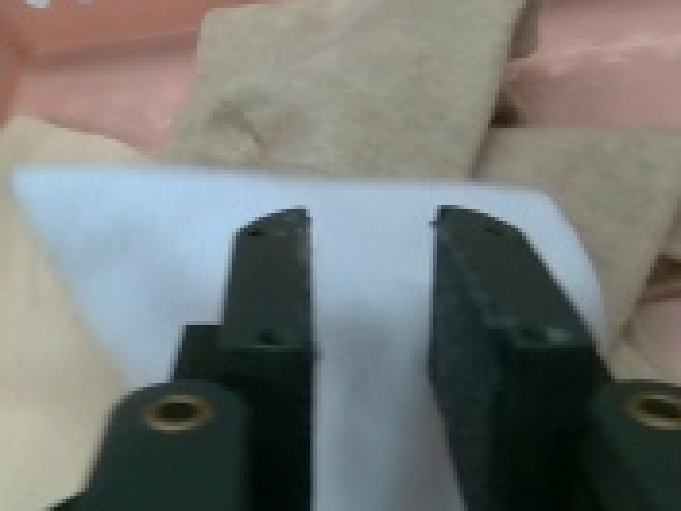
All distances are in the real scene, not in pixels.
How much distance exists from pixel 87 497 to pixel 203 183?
9.9 cm

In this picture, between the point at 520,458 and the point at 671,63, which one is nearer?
the point at 520,458

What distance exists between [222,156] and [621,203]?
0.254ft

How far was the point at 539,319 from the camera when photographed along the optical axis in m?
0.080

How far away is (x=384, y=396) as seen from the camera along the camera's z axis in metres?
0.118

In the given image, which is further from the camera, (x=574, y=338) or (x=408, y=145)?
(x=408, y=145)

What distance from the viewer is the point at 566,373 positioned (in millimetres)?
76

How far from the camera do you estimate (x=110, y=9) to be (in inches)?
9.23

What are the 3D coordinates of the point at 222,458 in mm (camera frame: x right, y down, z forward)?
(-9, 16, 65)

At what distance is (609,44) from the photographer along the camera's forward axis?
0.201 metres

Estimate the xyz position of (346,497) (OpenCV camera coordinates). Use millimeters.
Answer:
(1, 33, 116)

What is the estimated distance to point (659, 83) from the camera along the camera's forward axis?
19.3 cm

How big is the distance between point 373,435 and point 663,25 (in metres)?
0.135

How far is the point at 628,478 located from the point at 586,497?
0.036 ft

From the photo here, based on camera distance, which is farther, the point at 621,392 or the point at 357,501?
the point at 357,501

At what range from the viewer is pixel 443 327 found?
99 millimetres

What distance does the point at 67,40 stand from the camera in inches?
9.65

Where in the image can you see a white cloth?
(160,226)
